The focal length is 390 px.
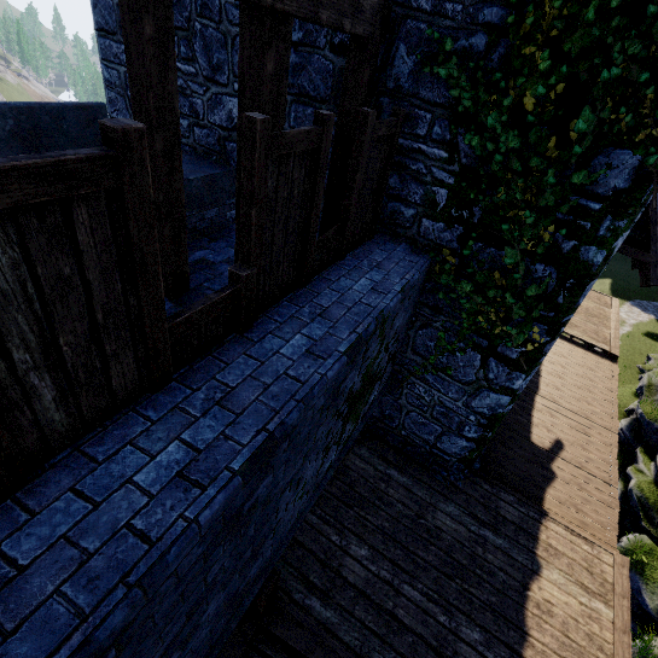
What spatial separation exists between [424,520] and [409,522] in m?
0.27

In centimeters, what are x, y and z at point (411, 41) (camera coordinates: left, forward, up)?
(-103, 488, 351)

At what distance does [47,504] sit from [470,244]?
16.8 ft

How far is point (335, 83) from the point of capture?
563cm

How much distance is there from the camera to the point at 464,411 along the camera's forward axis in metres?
6.65

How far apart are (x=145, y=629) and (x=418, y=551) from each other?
5.09 m

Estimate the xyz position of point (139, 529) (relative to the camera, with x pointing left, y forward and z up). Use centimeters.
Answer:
(100, 207, -107)

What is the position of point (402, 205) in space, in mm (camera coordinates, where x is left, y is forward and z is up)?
(-1114, 5779, 1804)

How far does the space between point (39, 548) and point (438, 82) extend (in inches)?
228

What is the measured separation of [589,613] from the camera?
5.62 metres

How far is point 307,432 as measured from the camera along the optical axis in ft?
11.2

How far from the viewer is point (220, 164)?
23.9 feet

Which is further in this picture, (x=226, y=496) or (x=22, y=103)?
(x=22, y=103)

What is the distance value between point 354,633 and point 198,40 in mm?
9236

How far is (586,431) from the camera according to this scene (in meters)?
9.13

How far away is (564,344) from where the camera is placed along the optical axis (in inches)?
485

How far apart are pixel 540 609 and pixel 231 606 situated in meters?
4.97

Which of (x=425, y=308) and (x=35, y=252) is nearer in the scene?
(x=35, y=252)

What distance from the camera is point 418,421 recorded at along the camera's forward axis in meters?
7.35

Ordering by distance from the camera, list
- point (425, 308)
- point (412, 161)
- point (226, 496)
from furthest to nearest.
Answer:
point (425, 308), point (412, 161), point (226, 496)

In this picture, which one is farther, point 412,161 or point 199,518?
point 412,161

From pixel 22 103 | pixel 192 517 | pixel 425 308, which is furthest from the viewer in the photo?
pixel 425 308

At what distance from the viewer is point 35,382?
2046mm
